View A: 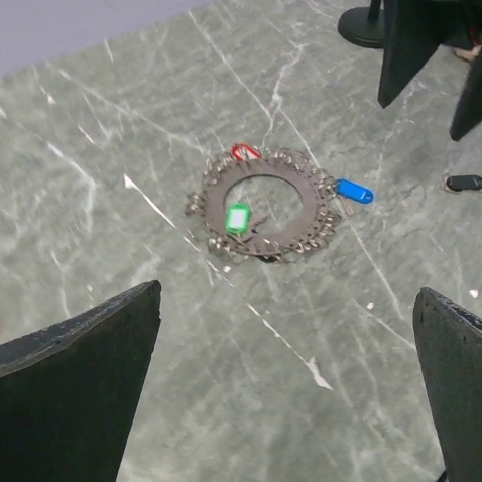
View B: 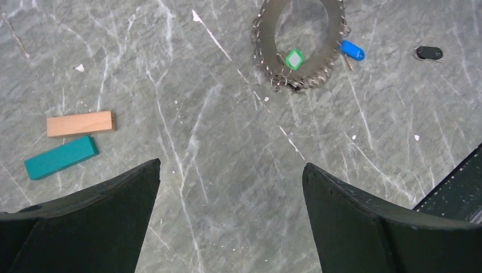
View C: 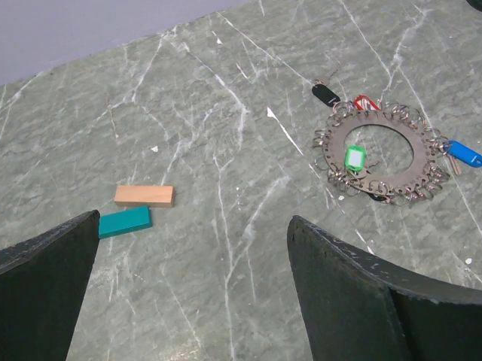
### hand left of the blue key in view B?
Yes

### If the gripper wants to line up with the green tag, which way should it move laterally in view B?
Right

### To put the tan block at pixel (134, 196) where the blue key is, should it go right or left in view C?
Right

